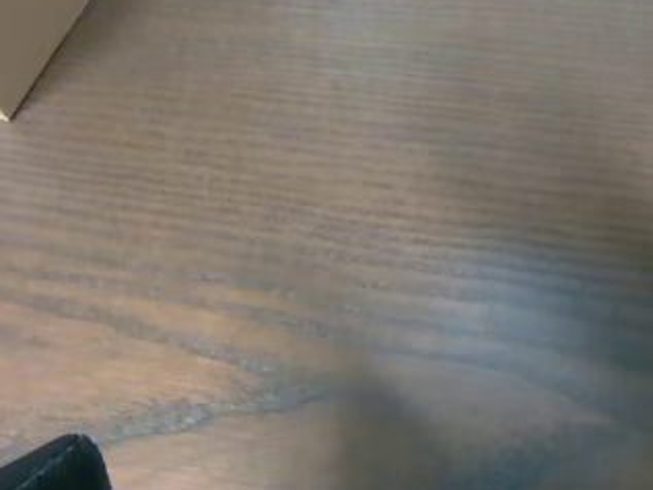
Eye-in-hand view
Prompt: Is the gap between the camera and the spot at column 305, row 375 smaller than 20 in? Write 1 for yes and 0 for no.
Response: 1

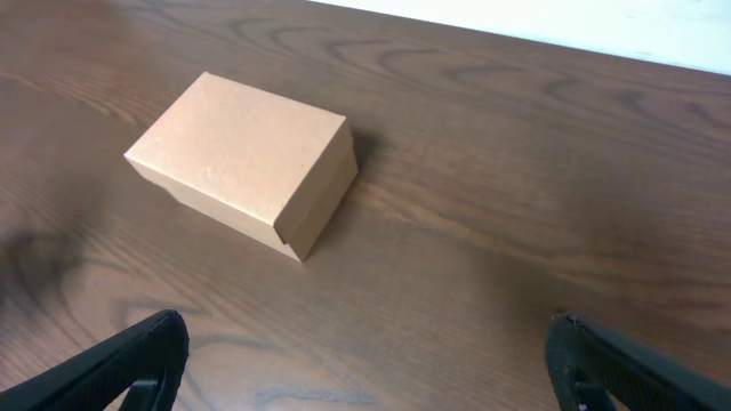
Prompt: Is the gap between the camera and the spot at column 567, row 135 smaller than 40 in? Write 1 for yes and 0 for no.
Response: 1

